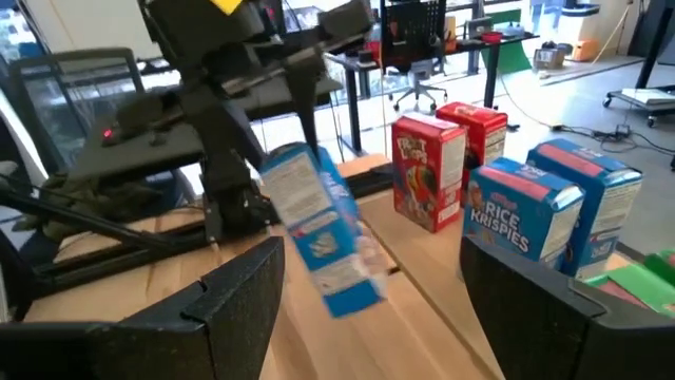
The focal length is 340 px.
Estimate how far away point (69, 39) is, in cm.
250.0
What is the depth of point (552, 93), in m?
3.74
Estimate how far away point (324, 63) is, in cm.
23.1
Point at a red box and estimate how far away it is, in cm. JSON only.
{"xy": [427, 137], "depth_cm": 35.8}
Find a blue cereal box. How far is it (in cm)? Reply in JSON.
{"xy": [523, 202], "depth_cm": 25.0}
